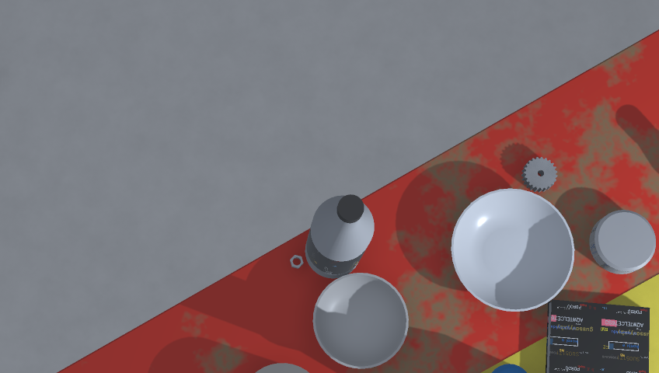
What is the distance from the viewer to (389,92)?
96.31 inches

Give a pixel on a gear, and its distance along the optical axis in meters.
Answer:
(544,172), 1.724 meters

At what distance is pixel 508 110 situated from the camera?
2454 millimetres

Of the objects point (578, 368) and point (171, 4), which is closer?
point (578, 368)

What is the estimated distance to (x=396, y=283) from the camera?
169.6cm

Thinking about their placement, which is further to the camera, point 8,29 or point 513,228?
point 8,29

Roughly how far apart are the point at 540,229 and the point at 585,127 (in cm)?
16.6

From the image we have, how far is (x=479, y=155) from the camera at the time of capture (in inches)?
68.61

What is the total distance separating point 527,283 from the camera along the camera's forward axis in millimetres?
1703

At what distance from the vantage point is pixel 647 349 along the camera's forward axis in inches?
65.99

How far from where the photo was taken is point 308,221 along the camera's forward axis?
238.1 cm

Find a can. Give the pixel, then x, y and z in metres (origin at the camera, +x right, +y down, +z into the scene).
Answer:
(622,242), at (0.398, 0.075, 1.693)

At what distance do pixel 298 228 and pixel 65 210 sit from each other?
441 mm

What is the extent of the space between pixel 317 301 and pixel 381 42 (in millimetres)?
939

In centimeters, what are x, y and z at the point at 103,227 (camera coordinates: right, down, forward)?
(-42.6, 7.7, 235.3)

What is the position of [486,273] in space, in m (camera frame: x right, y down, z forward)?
(0.215, 0.118, 1.703)

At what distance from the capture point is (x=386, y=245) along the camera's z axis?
1.707 metres

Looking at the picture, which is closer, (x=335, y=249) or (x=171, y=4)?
(x=335, y=249)

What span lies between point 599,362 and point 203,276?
90.5cm
